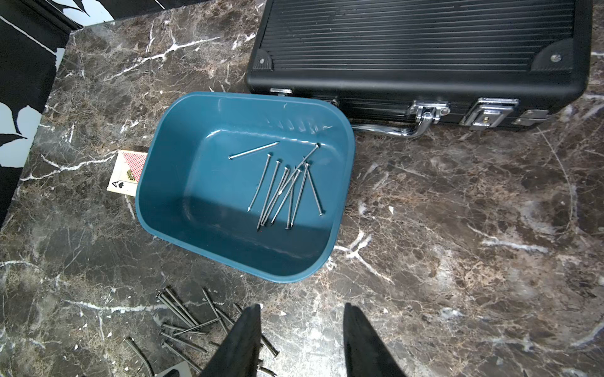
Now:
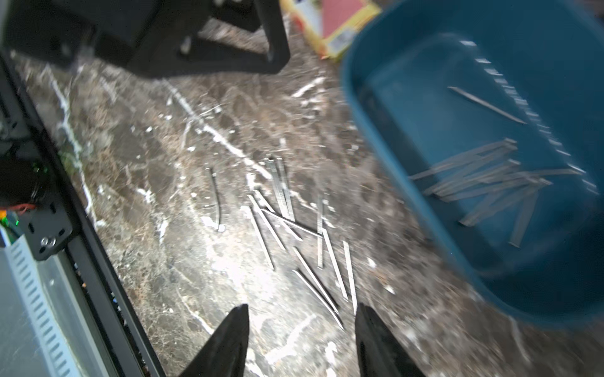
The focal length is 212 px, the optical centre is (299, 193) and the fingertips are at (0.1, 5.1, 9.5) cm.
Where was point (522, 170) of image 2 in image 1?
[292, 168]
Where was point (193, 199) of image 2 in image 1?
[128, 372]
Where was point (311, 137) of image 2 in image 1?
[177, 255]
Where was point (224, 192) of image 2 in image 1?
[145, 346]
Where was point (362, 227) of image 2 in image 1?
[240, 285]
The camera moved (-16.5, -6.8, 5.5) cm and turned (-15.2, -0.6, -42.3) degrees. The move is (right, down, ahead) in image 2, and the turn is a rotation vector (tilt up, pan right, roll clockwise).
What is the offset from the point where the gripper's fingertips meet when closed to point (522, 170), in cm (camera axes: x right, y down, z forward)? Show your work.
Same point in image 1: (292, 168)
Lens distortion: small
Without the rotation = (292, 168) rotated by (15.2, 0.6, 42.3) degrees = (334, 116)
Disparity in x = 334 - 522 = -188 px
Pixels from centre = 334 - 299 = 35 px
Depth = (focal length · move right - pixels from centre · move ahead) / disparity = (212 · (-16.5) - 35 · 5.5) / (-188) = (-3498 - 192.5) / (-188) = -3690.5 / (-188) = 19.6 cm
Right of the camera ≈ 20.7 cm
Down from the camera ≈ -2.0 cm
From the fingertips = (right, down, depth) - fingertips = (20.7, -2.0, 19.6) - (0.1, 5.1, 9.5) = (20.6, -7.1, 10.1) cm
Would closing now pinch that exact spot? no
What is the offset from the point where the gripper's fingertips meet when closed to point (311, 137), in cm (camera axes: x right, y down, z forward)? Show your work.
Same point in image 1: (177, 255)
Lens distortion: small
Without the rotation = (177, 255) rotated by (15.2, 0.6, 42.3) degrees = (188, 105)
Disparity in x = 188 - 311 = -123 px
Pixels from centre = 188 - 299 = -111 px
Depth = (focal length · move right - pixels from centre · move ahead) / disparity = (212 · (-16.5) - (-111) · 5.5) / (-123) = (-3498 - (-610.5)) / (-123) = -2887.5 / (-123) = 23.5 cm
Right of the camera ≈ 1.4 cm
Down from the camera ≈ -5.7 cm
From the fingertips = (right, down, depth) - fingertips = (1.4, -5.7, 23.5) - (0.1, 5.1, 9.5) = (1.3, -10.8, 14.0) cm
Would closing now pinch that exact spot? no
